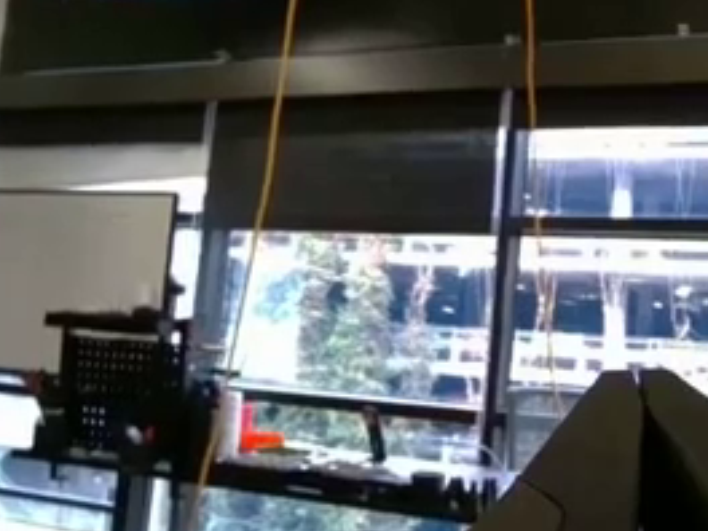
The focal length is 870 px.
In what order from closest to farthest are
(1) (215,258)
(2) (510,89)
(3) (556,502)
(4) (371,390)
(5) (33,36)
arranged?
(3) (556,502) → (2) (510,89) → (4) (371,390) → (1) (215,258) → (5) (33,36)

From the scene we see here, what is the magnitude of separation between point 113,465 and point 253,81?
181.7 cm

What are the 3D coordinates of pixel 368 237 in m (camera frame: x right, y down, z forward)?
(0.073, -0.112, 3.550)

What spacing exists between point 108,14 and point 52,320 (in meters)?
1.994

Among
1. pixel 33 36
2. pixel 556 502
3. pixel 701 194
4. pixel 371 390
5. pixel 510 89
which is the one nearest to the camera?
pixel 556 502

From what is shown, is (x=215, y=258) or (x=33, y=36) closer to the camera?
(x=215, y=258)

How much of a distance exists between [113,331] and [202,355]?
0.800 feet

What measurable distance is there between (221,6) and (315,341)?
1486mm

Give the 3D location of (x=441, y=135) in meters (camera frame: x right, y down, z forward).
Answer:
(0.349, -0.511, 3.426)

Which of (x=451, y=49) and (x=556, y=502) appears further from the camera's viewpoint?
(x=451, y=49)

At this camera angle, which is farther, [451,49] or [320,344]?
[320,344]

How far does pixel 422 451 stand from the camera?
133.67 inches

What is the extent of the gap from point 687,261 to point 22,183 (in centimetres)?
297.7

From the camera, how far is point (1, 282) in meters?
3.648

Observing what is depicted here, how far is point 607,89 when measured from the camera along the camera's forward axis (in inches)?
123.21

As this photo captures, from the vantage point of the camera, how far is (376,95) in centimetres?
355.2

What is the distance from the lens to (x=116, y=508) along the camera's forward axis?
3.151 metres

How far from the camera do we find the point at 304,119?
3.710 m

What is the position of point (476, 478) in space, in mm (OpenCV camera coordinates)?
(305, 529, 2150)

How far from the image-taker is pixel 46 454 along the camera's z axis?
102.60 inches

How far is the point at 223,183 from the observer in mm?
3849

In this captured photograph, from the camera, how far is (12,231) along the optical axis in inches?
143.79

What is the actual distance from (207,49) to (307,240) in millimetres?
939
